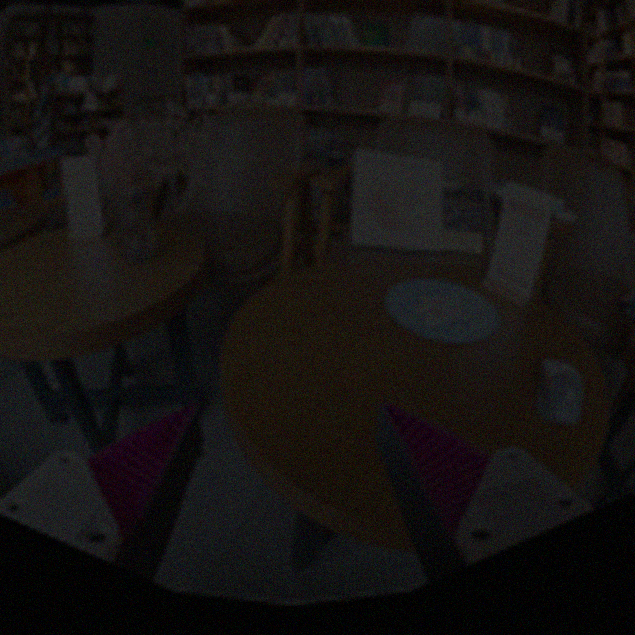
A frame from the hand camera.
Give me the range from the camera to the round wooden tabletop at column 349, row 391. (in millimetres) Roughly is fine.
440mm.

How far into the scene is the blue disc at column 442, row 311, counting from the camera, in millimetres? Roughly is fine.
605mm.

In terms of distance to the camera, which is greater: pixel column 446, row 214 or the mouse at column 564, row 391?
Pixel column 446, row 214.

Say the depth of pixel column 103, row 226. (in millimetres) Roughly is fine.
795mm.

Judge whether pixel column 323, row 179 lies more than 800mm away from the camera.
Yes.

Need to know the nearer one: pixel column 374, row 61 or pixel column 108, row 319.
Pixel column 108, row 319.

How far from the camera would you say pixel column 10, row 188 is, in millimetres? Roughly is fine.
1940mm.

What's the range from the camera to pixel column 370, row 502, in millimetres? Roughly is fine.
313mm.

